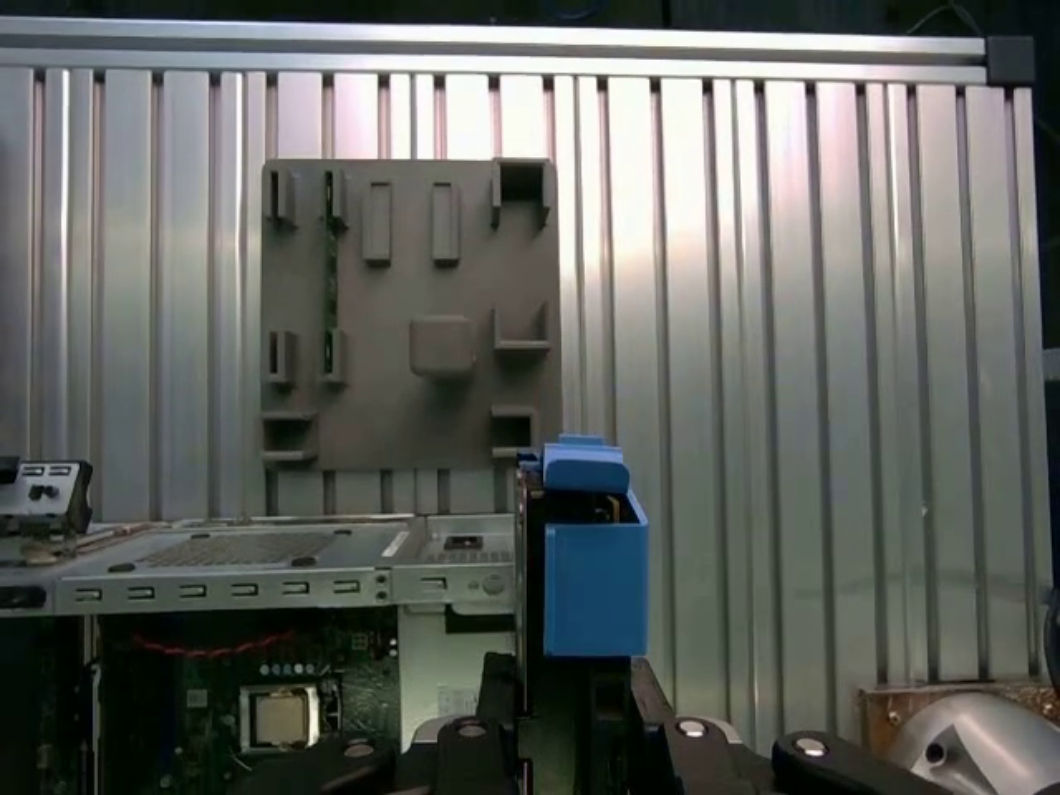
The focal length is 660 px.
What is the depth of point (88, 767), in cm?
35.6
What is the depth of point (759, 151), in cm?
48.8
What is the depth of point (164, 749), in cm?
41.5
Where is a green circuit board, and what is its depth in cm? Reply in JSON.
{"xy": [186, 678], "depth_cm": 42.7}
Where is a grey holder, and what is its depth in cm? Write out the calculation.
Pixel: (409, 272)
Opposite edges: (409, 162), (412, 468)
Span in pixels = sqrt((412 - 409)^2 + (468 - 162)^2) = 306 px
True span ≈ 21.4 cm
Distance from the camera = focal length * true span / span in pixels = 660 * 21.4 / 306 = 46.2 cm
